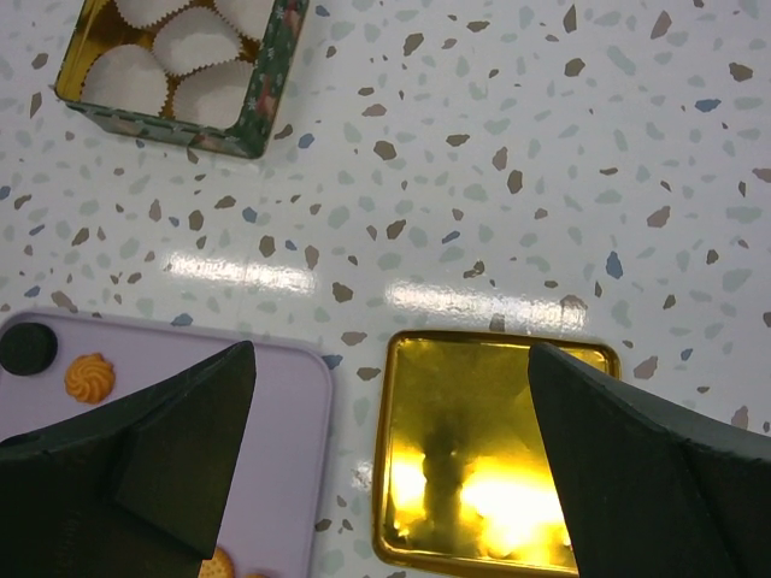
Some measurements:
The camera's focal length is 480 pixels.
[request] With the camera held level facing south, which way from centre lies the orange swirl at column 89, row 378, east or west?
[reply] East
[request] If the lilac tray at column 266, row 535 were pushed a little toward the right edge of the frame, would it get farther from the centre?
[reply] No
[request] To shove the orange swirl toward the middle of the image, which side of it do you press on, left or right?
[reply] Left
